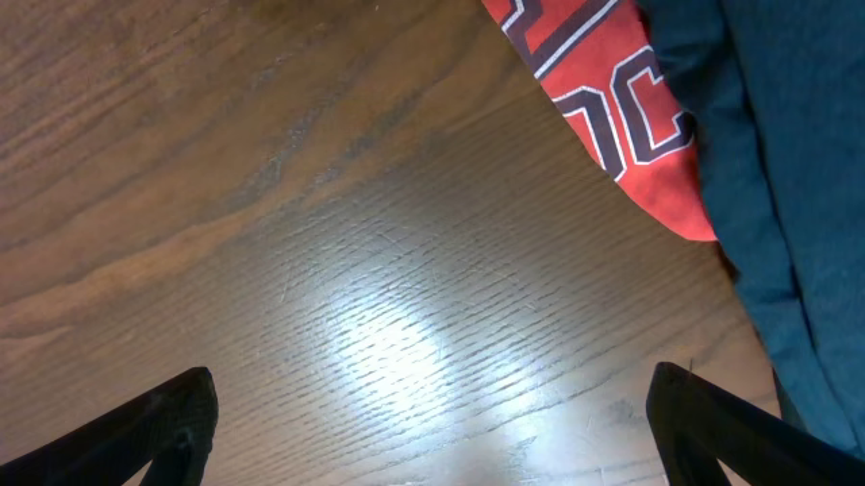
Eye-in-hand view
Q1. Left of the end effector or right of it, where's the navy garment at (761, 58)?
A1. Right

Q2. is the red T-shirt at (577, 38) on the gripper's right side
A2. Yes

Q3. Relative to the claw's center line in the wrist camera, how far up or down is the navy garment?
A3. Up: 6.6 cm

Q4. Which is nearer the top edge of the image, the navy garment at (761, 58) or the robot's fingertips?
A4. The navy garment at (761, 58)

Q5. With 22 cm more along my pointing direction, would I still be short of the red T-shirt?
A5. No

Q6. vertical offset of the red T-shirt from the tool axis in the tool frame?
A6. Up: 7.3 cm

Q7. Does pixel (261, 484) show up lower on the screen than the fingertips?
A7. Yes

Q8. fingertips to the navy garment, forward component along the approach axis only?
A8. 9.8 cm

